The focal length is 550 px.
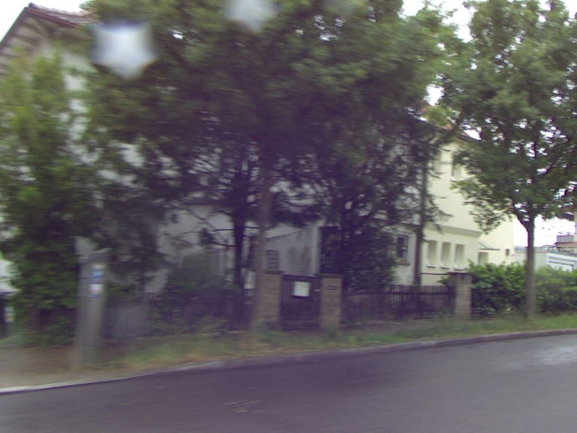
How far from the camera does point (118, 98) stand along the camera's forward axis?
271 inches

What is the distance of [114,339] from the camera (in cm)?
1069

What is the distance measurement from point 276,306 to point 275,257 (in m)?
2.72

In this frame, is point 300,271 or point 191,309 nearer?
point 191,309

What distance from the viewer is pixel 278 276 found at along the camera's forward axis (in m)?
13.0

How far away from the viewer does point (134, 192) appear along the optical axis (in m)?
10.9

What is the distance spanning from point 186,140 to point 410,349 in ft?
16.5

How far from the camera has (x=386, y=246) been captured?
53.9 ft

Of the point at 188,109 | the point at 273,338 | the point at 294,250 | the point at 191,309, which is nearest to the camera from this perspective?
the point at 188,109

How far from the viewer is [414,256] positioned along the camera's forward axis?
1701cm

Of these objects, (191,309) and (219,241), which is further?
(219,241)

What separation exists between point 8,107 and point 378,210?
27.0 ft

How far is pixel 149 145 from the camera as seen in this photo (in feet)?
32.3

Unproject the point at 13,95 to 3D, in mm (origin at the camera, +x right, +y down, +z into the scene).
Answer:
(-4424, -1870, 9015)

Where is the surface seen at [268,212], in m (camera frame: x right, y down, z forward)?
(-0.40, -0.06, 11.04)

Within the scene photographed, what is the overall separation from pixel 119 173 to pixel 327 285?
5.71 m

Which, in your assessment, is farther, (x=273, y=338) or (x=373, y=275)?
(x=373, y=275)

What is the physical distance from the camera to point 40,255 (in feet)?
33.4

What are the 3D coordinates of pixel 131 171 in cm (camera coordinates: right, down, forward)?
(-299, -82, 1061)

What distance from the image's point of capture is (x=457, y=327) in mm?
10465

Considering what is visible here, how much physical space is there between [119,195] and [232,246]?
9.48ft

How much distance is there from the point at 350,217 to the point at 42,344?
7089 mm

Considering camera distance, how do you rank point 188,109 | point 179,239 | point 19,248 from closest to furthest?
point 188,109, point 19,248, point 179,239
